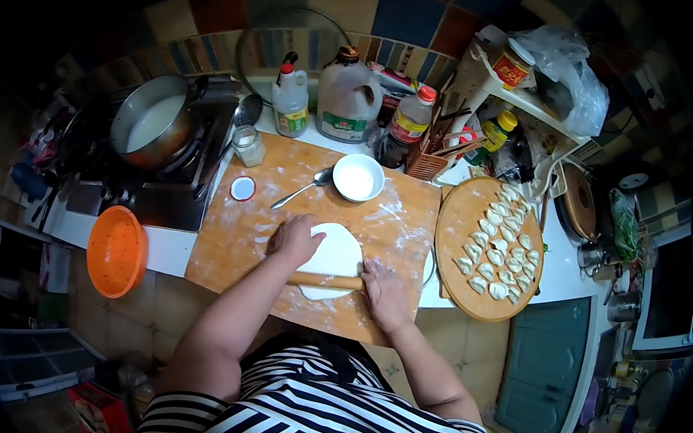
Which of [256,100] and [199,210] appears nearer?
[199,210]

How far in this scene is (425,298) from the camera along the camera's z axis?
569 millimetres

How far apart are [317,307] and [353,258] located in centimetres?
13.6

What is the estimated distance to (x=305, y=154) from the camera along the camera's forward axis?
0.61m

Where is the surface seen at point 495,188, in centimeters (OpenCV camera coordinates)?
(45.4, -8.9, 64.8)

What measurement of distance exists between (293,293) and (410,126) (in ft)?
1.43

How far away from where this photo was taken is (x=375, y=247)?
57.3 centimetres

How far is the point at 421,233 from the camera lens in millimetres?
597

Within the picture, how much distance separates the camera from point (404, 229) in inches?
23.39

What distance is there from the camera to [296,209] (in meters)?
0.58

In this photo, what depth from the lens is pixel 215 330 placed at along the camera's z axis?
266 millimetres

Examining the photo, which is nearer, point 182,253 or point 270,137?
point 182,253

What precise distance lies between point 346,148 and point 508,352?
1.77m

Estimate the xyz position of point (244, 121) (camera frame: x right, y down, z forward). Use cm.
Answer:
(-29.2, -28.0, 63.6)

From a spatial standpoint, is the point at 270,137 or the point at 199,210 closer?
the point at 199,210

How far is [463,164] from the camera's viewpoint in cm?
68.9

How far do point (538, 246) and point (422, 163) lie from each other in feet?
1.59

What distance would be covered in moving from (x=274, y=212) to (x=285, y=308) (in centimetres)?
22.4

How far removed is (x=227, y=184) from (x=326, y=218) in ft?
0.87

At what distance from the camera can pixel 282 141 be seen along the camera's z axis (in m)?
0.62

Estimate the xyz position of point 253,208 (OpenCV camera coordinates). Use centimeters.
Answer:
(-22.3, -2.1, 56.2)
